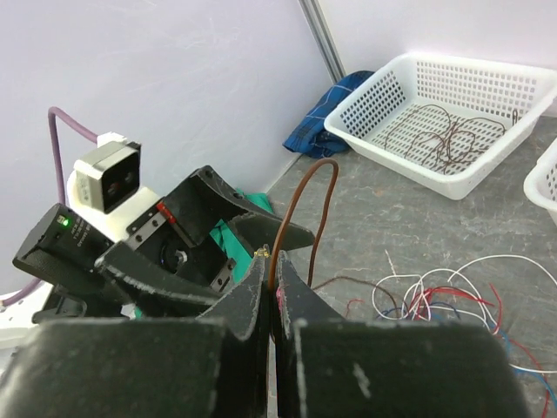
- the spot at column 336, row 92 or the spot at column 552, row 124 farther away: spot at column 336, row 92
- the spot at column 110, row 263 range from camera (mm): 219
- the spot at column 296, row 226 distance from lens (mm): 294
- the spot at column 132, row 35 z-depth (mm): 630
- viewer distance to the spot at column 290, row 225 (mm): 295
- direct distance the spot at column 290, row 225–the spot at column 132, row 35 (mm): 554
- the spot at column 180, row 239 depth (mm): 294
